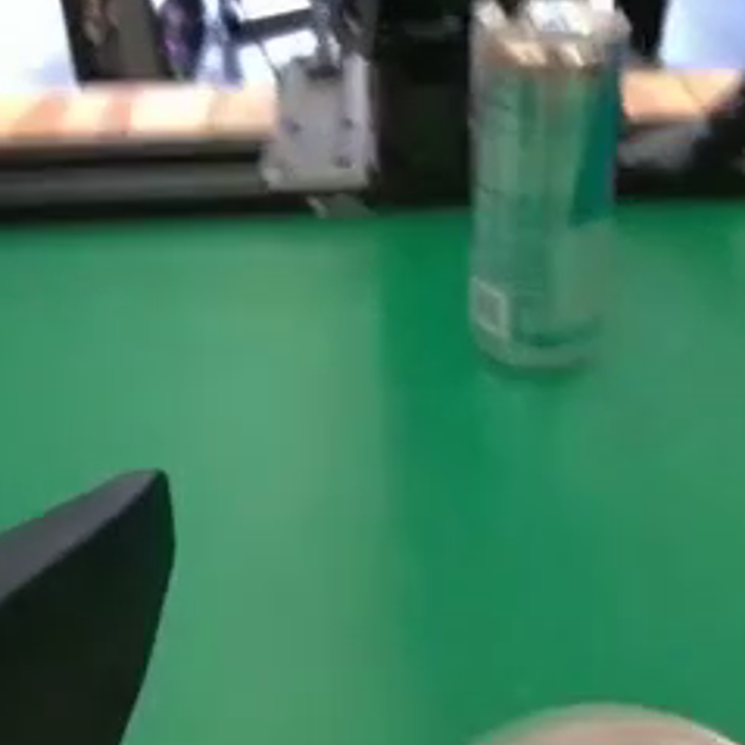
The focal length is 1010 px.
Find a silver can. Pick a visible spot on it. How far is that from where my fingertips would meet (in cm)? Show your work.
Where the fingertips would meet: at (546, 518), depth ≈ 11.0 cm
Silver can: at (550, 48), depth ≈ 33.6 cm
Forward = object depth - fingertip depth = 33.6 - 11.0 = 22.6 cm
Right of the fingertips ≈ 2.2 cm
Down from the fingertips ≈ -11.7 cm
Straight-line distance = √(forward² + right² + down²) = √(22.6² + 2.2² + (-11.7)²) = 25.5 cm
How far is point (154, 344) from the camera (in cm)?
43.1
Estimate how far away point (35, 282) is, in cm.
46.9
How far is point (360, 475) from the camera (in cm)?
36.7
